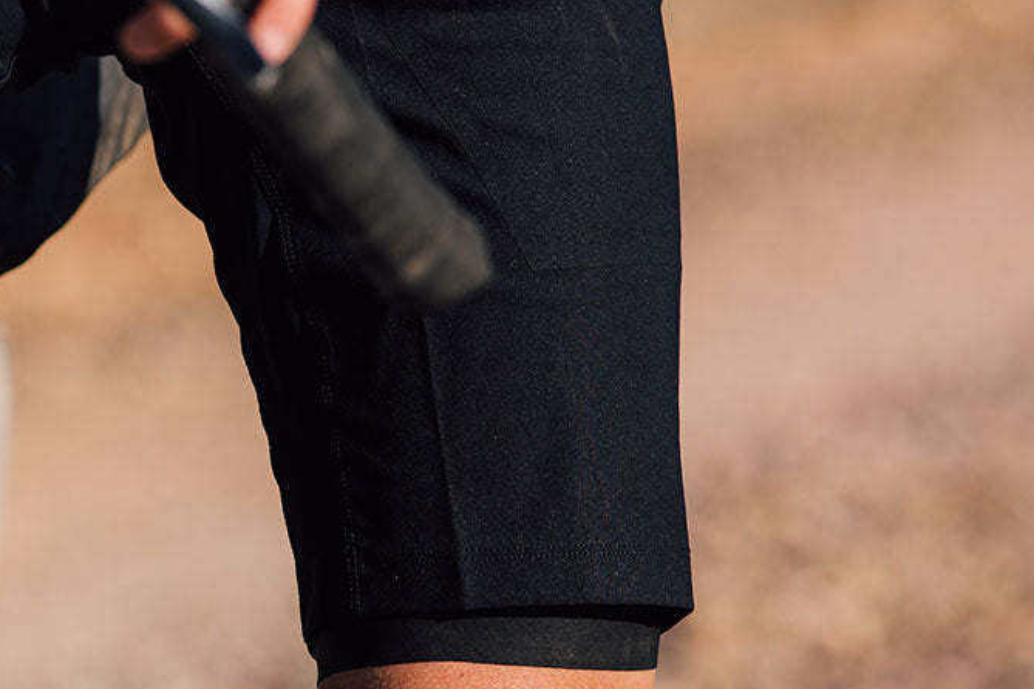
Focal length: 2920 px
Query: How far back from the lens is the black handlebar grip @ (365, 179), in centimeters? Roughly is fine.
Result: 107 centimeters
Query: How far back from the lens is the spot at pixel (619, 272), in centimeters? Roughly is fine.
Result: 145 centimeters
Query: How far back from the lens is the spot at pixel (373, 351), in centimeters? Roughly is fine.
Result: 145 centimeters
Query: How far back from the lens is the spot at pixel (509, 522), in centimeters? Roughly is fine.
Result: 144 centimeters
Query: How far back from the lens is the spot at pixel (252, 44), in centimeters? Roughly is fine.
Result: 104 centimeters
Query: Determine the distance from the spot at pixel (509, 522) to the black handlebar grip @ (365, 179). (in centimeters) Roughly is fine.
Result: 40 centimeters
